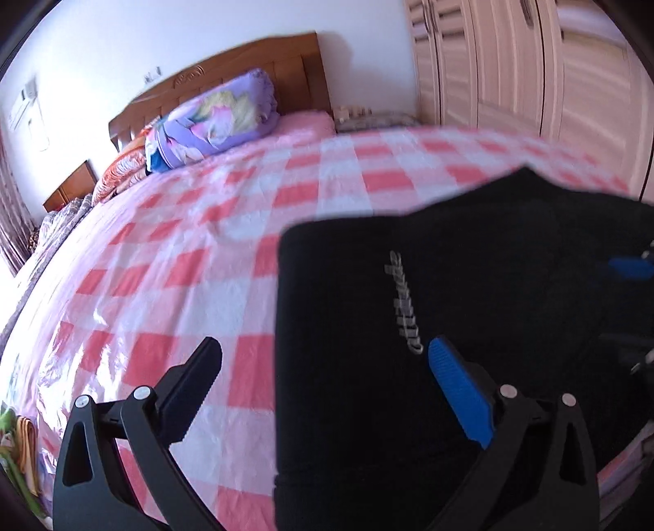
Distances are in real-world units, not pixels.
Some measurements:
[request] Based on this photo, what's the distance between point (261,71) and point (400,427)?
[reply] I get 149cm.
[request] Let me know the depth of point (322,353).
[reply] Point (322,353) sits about 12cm away.
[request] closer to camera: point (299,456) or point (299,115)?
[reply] Looks like point (299,456).
